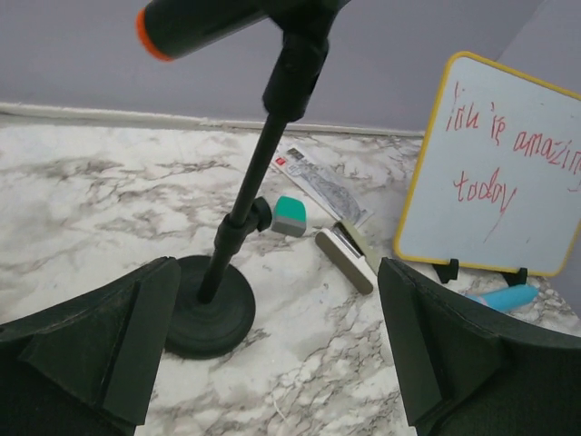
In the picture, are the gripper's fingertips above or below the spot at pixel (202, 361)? The gripper's fingertips appear above the spot at pixel (202, 361) in the picture.
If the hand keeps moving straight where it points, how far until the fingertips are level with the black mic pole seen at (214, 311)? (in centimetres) Around 7.9 cm forward.
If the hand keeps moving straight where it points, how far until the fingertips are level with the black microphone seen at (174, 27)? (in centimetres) Around 12.4 cm forward.
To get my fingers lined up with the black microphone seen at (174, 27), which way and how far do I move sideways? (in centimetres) Looks like 5.8 cm to the left.
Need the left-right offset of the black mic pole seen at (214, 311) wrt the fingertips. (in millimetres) It comes to 72 mm to the left.
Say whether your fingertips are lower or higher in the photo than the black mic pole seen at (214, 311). The fingertips are higher in the photo.
